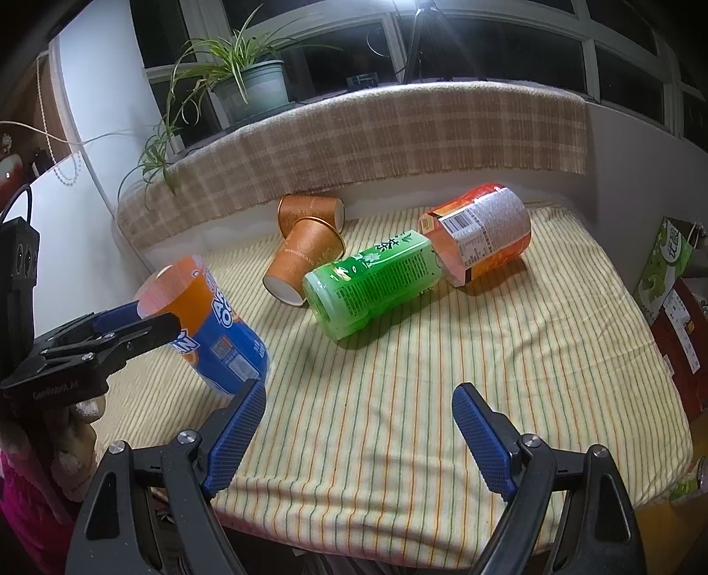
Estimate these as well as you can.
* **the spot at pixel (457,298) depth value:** 249 millimetres.
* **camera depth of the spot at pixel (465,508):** 130 millimetres.
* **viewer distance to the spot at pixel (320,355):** 246 millimetres.
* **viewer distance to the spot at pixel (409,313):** 253 millimetres.
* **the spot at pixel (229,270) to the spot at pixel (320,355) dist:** 255 millimetres.
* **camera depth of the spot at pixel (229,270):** 404 millimetres.
